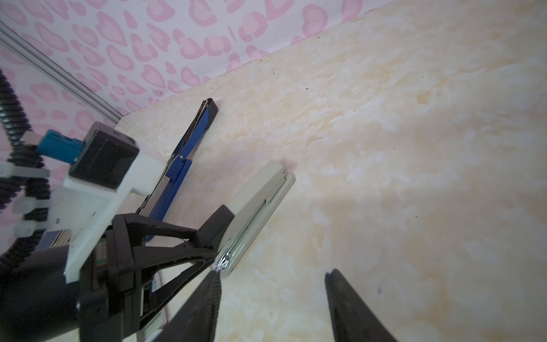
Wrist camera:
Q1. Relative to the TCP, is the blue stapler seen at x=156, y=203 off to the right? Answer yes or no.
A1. No

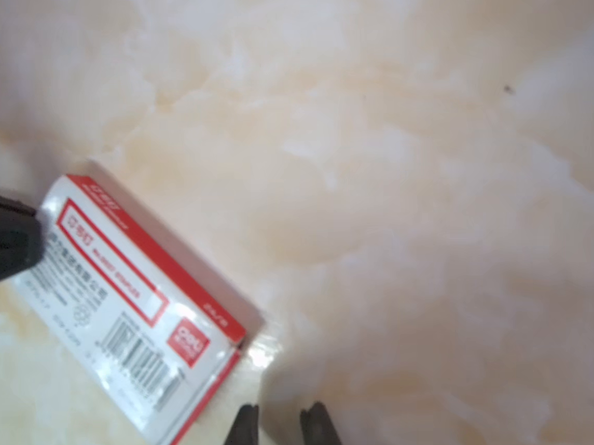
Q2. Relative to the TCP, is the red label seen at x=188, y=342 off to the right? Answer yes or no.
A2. No

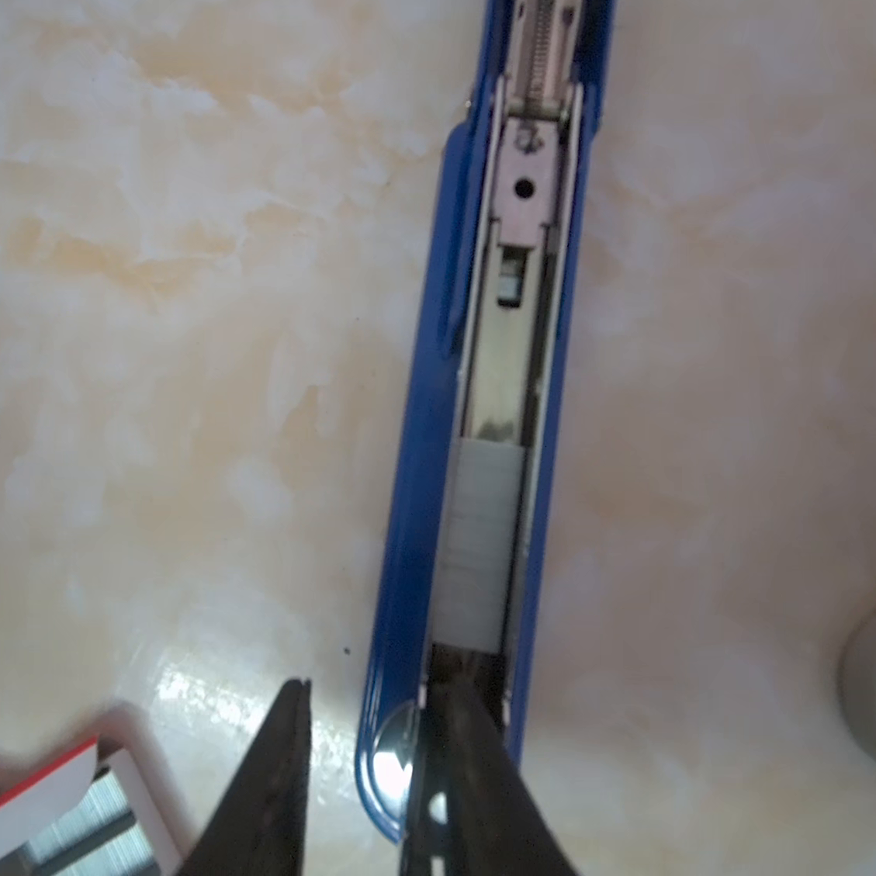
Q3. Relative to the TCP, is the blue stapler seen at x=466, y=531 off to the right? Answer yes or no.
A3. Yes

